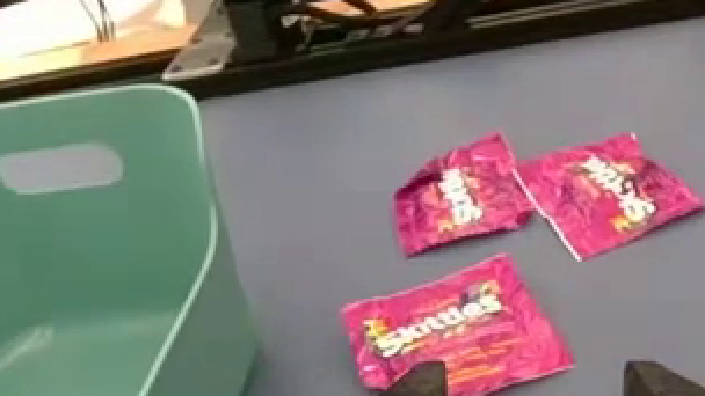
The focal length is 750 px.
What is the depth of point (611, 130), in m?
0.444
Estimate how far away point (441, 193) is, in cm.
41.4
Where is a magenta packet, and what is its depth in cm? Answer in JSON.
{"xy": [464, 320], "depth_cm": 33.4}
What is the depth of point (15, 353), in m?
0.372
